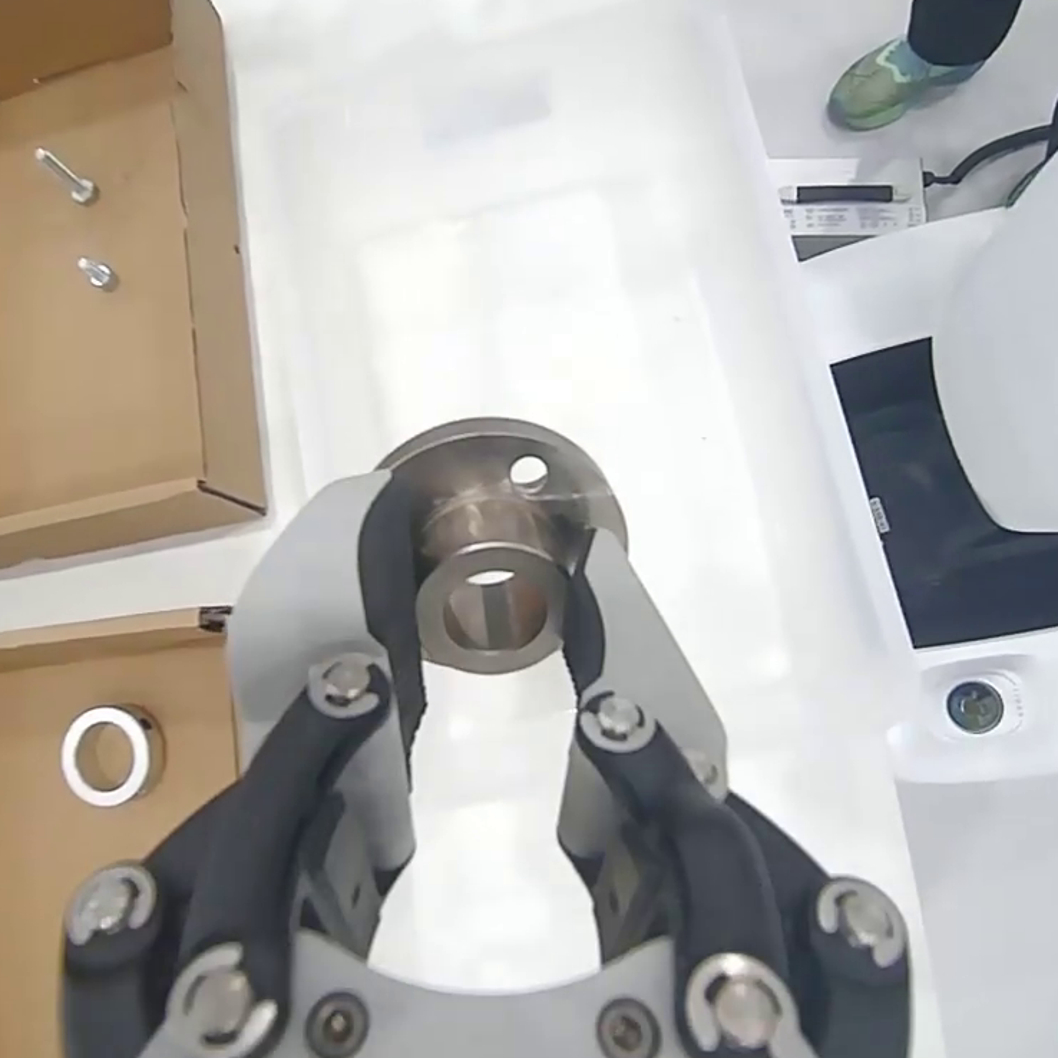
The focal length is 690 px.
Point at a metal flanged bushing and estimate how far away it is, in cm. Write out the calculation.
Position in the image: (506, 501)
Opposite edges: (486, 419), (539, 660)
Size in the image = sqrt((539 - 486)^2 + (660 - 419)^2) = 247 px
True size: about 5.0 cm
Distance from the camera = focal length * true size / size in the image = 690 * 5.0 / 247 = 14.0 cm
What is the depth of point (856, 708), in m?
0.312
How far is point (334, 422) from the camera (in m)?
0.367
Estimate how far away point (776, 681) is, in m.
0.318
